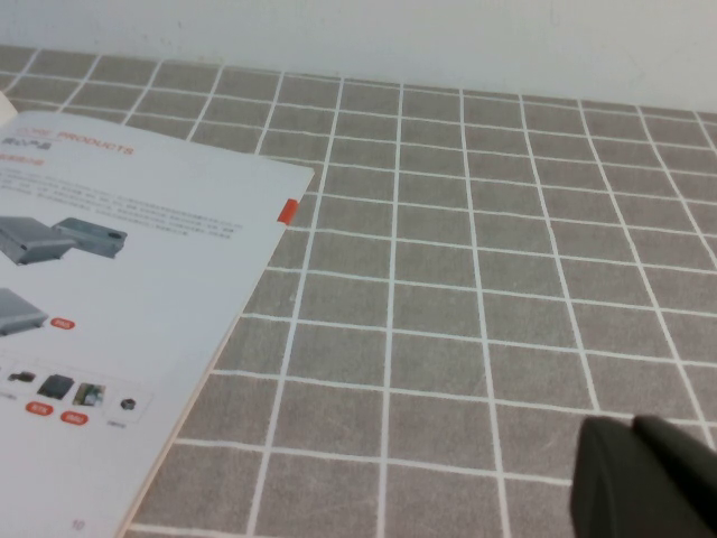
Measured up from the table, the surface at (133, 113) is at 0.0 cm.
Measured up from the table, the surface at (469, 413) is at 0.0 cm.
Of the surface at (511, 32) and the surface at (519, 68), the surface at (511, 32) is higher.
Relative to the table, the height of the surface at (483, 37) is 4.4 cm.
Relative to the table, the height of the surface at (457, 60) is 2.4 cm.
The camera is 24.1 cm above the table.
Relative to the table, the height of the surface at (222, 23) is 3.3 cm.
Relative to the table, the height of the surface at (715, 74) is 3.5 cm.
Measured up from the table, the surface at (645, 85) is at 1.9 cm.
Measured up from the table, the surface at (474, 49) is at 3.4 cm.
